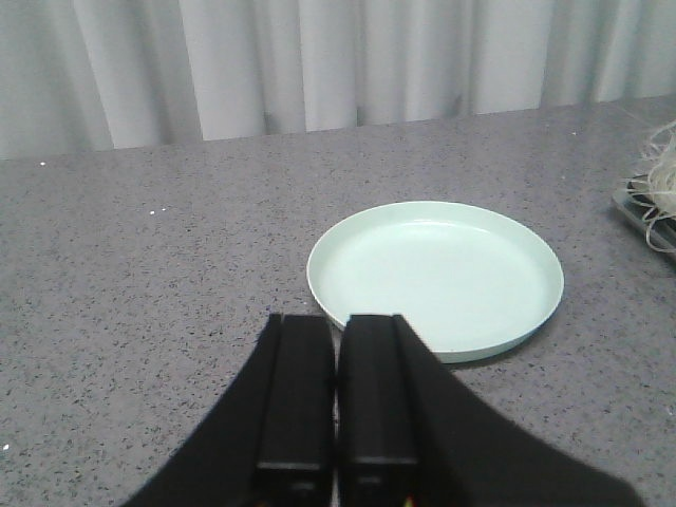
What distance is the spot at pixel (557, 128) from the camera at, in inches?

26.7 in

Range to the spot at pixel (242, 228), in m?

0.490 m

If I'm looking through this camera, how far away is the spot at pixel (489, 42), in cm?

68.9 cm

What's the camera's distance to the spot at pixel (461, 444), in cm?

6.9 cm

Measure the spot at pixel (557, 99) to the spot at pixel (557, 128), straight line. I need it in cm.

8.8 cm

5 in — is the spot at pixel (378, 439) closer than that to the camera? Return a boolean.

True

